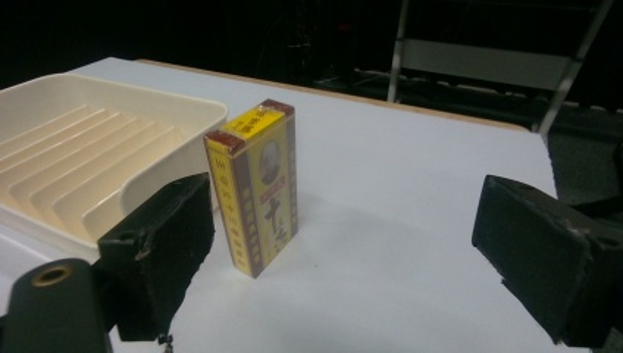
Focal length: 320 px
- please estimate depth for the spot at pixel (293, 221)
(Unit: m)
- 0.271 metres
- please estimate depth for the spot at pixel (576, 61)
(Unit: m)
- 1.306 metres
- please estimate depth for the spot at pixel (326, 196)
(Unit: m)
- 0.321 metres
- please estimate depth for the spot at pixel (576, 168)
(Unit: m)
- 1.441 metres
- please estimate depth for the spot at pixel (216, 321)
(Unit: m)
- 0.221 metres
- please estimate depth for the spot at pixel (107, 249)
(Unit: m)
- 0.061 metres
